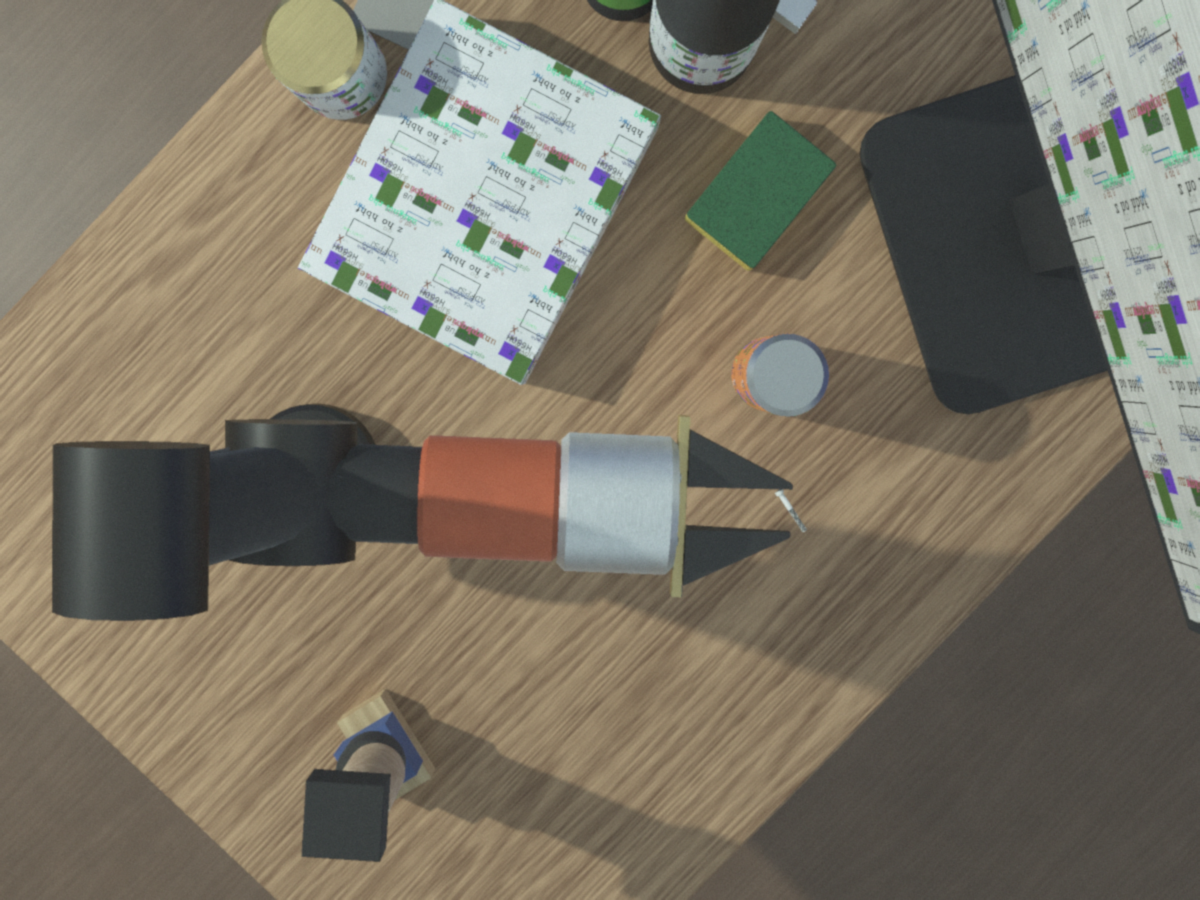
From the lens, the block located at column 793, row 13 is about 117 centimeters away.
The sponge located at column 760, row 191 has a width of 6 centimeters.
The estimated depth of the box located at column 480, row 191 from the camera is 114 centimeters.
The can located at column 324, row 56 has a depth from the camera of 108 centimeters.
